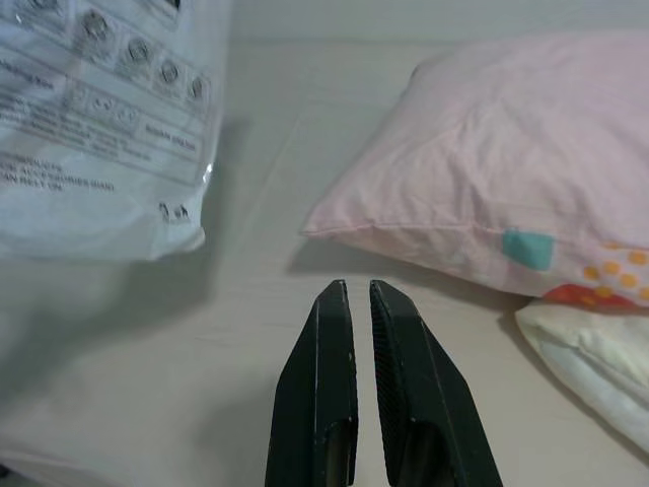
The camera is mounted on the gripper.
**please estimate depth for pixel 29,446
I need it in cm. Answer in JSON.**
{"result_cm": 40.3}

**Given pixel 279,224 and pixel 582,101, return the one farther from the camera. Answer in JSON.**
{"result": "pixel 279,224"}

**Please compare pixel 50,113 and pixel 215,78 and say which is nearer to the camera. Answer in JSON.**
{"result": "pixel 50,113"}

